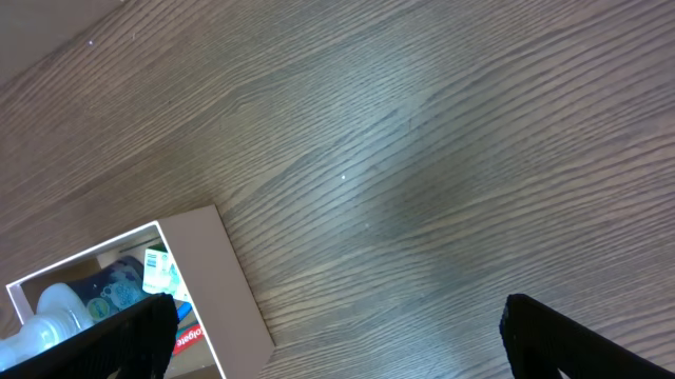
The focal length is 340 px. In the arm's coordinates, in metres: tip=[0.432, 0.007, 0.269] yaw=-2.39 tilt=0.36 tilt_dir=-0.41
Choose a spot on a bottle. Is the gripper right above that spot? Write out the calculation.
Bottle: pixel (80, 301)
Where the gripper would land: (374, 195)
Offset right in the image ≈ -0.282 m
Offset up in the image ≈ -0.102 m
Image right, in the arm's axes = (cos(yaw), sin(yaw)) = (cos(-2.39), sin(-2.39)) = (-0.731, -0.683)
Image up, in the arm's axes = (-sin(yaw), cos(yaw)) = (0.683, -0.731)
Move = offset right × image right + offset up × image up = -0.282 × (-0.731, -0.683) + (-0.102) × (0.683, -0.731) = (0.136, 0.267) m
Target = tip + move = (0.432, 0.007) + (0.136, 0.267) = (0.568, 0.274) m
Distance to move = √(0.136² + 0.267²) = 0.300 m
Lined up (within 0.02 m)? 0.300 ≥ 0.02, so no
